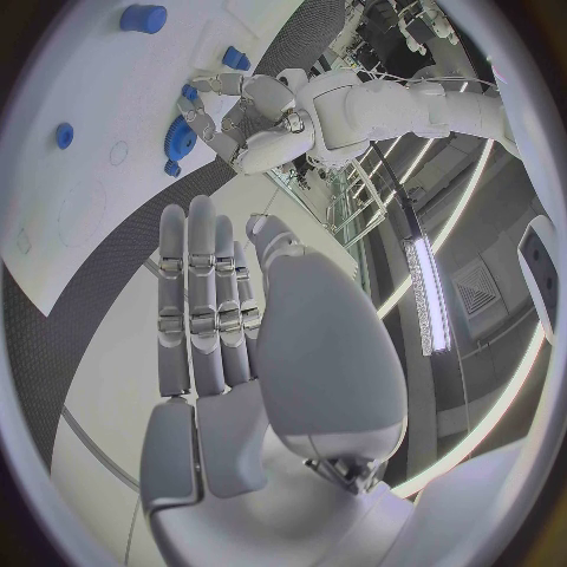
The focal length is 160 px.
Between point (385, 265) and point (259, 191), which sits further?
point (385, 265)

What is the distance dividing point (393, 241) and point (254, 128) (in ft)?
8.48

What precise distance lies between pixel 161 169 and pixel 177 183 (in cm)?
7.5

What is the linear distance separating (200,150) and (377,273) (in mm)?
2633

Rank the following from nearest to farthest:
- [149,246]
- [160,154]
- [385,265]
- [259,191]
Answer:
[160,154] < [149,246] < [259,191] < [385,265]

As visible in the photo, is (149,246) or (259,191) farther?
(259,191)

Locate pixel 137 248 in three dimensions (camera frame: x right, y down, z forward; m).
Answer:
(-0.263, -0.051, 0.230)

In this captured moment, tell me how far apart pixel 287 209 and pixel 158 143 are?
1.01 meters

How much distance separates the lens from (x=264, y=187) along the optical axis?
1064 mm

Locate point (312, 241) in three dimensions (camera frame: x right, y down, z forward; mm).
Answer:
(248, -240, 1139)

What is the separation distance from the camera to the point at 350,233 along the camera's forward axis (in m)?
2.56

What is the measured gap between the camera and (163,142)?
149 millimetres

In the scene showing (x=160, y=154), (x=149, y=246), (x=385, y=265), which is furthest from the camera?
(x=385, y=265)

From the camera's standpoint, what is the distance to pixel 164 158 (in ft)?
0.57

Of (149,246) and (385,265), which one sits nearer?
(149,246)

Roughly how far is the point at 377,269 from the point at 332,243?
5.109ft

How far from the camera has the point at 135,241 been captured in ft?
0.70

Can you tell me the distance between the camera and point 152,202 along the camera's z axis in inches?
8.22

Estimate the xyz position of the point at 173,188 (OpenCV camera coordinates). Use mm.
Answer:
(-198, -142, 244)

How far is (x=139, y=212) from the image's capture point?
0.618 feet

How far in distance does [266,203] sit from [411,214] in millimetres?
872

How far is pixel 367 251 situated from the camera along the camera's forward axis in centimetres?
252.1

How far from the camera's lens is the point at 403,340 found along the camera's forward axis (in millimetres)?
1548
